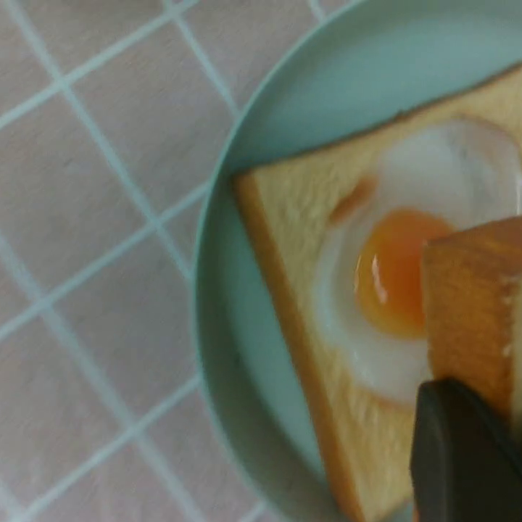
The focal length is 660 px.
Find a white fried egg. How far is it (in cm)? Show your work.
Pixel: (445, 183)
Endpoints: (345, 354), (484, 122)
Span in pixels = sqrt((484 - 345)**2 + (354 - 122)**2) = 270 px
Actual span ~ 8.9 cm
Depth = focal length * actual span / span in pixels = 660 * 8.9 / 270 = 21.8 cm
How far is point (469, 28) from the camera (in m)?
0.23
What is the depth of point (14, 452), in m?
0.20
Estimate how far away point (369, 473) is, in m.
0.21
